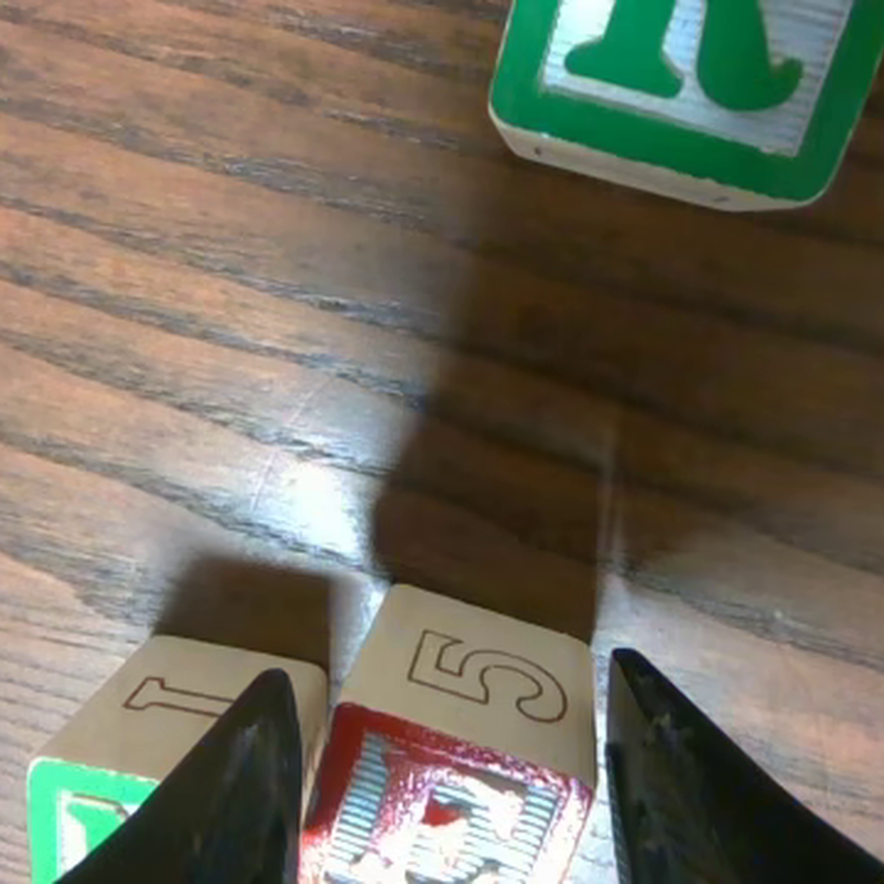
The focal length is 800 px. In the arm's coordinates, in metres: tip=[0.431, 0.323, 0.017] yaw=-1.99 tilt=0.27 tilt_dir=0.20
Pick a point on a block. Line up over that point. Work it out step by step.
Block: pixel (688, 99)
Where the gripper would land: (429, 730)
Error right in the image: about 0.024 m
Error up in the image: about 0.067 m
Image right, in the arm's axes = (cos(yaw), sin(yaw)) = (cos(-1.99), sin(-1.99)) = (-0.407, -0.913)
Image up, in the arm's axes = (-sin(yaw), cos(yaw)) = (0.913, -0.407)
Move = error right * image right + error up * image up = 0.024 * (-0.407, -0.913) + 0.067 * (0.913, -0.407) = (0.051, -0.049) m
Target = tip + move = (0.431, 0.323) + (0.051, -0.049) = (0.482, 0.274) m
Distance to move = sqrt(0.051^2 + (-0.049)^2) = 0.071 m
Lined up to begin with (within 0.02 m)? 0.071 >= 0.02, so no
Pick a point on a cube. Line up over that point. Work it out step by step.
Cube: pixel (99, 769)
Where the gripper would land: (429, 730)
Error right in the image: about -0.039 m
Error up in the image: about -0.004 m
Image right, in the arm's axes = (cos(yaw), sin(yaw)) = (cos(-1.99), sin(-1.99)) = (-0.407, -0.913)
Image up, in the arm's axes = (-sin(yaw), cos(yaw)) = (0.913, -0.407)
Move = error right * image right + error up * image up = -0.039 * (-0.407, -0.913) + (-0.004) * (0.913, -0.407) = (0.012, 0.037) m
Target = tip + move = (0.431, 0.323) + (0.012, 0.037) = (0.443, 0.360) m
Distance to move = sqrt(0.012^2 + 0.037^2) = 0.039 m
Lined up to begin with (within 0.02 m)? 0.039 >= 0.02, so no
